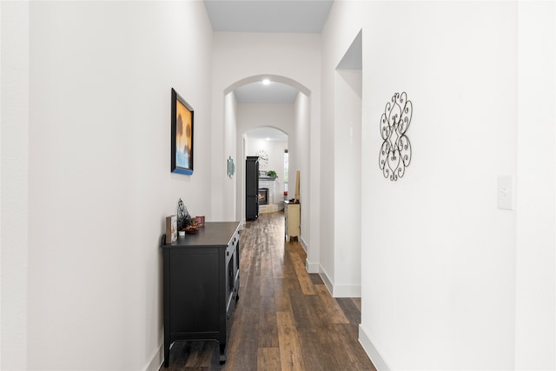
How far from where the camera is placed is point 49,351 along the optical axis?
1.11 metres

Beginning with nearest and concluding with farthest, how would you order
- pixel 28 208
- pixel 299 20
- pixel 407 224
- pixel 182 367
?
pixel 28 208
pixel 407 224
pixel 182 367
pixel 299 20

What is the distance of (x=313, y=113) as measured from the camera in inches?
167

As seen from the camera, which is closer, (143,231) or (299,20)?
(143,231)

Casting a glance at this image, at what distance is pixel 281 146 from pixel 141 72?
1212 centimetres

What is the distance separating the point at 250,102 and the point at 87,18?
679 cm

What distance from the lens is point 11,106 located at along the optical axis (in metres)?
0.78

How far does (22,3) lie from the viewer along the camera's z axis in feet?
2.60

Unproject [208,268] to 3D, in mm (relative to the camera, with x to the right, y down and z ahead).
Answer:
(-458, 541, 2111)

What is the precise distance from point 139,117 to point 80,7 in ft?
2.01

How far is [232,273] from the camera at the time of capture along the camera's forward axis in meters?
2.71

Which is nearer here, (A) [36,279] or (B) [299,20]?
(A) [36,279]

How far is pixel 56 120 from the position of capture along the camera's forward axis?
1134mm

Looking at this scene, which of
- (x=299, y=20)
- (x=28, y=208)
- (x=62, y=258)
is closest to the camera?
(x=28, y=208)

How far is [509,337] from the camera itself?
1019 mm

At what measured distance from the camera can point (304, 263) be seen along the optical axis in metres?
4.71

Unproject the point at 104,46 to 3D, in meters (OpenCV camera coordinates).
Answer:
(-0.77, -0.62, 1.43)

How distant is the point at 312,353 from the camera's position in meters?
2.24

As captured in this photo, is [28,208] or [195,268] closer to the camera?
[28,208]

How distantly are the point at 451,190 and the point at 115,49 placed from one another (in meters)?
1.63

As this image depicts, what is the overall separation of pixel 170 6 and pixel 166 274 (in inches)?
74.7

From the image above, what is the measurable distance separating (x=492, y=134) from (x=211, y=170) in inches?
134

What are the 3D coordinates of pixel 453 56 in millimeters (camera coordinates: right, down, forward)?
(705, -521, 1298)
